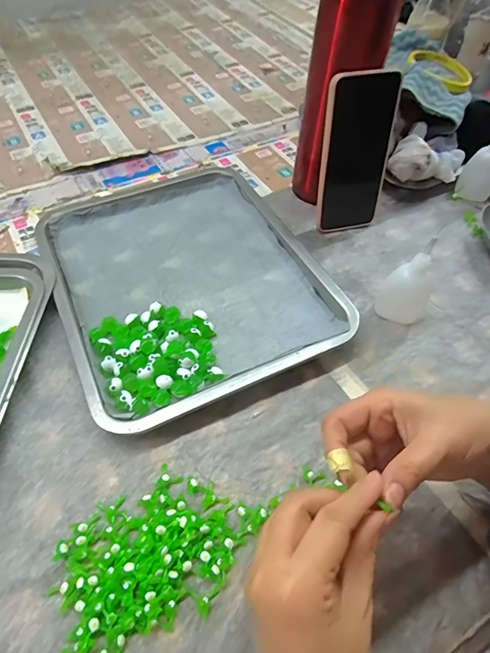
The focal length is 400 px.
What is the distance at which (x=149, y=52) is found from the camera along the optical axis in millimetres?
780

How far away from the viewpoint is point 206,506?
11.70 inches

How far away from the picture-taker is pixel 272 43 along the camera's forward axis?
830 mm

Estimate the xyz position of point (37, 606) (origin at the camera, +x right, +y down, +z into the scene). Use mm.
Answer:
(-138, 186, 256)

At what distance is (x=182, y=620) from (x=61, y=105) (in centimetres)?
72.6

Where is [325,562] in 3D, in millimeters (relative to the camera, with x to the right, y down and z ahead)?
(38, 112, 187)

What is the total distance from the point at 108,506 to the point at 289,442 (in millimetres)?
151

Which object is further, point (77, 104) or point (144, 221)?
point (77, 104)

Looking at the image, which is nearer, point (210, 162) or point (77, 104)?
point (210, 162)

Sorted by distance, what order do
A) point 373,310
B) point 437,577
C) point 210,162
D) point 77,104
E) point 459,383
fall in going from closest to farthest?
point 437,577 → point 459,383 → point 373,310 → point 210,162 → point 77,104

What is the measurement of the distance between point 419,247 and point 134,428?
0.385 metres

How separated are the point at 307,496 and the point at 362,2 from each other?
429mm

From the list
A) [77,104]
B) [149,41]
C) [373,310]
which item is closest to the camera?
[373,310]

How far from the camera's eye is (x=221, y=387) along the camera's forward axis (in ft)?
1.136

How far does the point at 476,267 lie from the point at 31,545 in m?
0.510

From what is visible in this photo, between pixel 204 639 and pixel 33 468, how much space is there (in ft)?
0.582

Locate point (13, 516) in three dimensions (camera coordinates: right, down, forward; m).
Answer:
(-0.174, 0.143, 0.290)

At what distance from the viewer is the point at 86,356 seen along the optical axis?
35.3 cm

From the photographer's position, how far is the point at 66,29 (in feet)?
2.698

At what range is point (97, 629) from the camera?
245 mm

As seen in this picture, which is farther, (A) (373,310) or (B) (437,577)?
(A) (373,310)

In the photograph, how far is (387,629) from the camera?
259 mm

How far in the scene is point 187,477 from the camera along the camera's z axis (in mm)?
312
